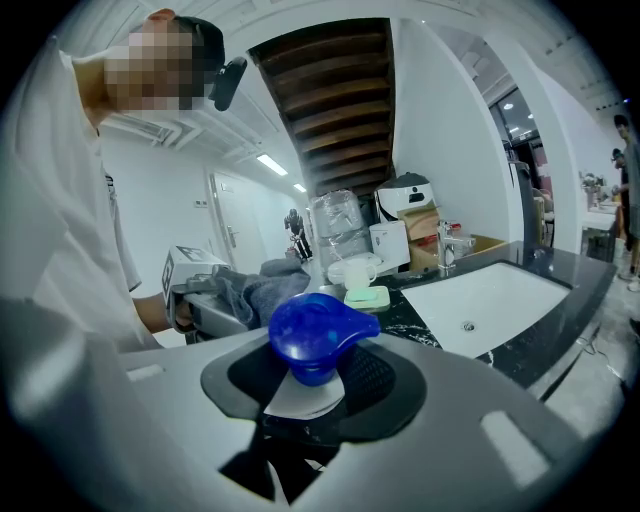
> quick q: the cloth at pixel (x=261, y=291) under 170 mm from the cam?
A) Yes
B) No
A
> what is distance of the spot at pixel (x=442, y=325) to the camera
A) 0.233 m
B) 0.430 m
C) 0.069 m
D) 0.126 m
A
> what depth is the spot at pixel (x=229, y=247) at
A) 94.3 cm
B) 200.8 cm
B
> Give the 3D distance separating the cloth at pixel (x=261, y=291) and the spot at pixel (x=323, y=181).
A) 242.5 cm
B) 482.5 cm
A
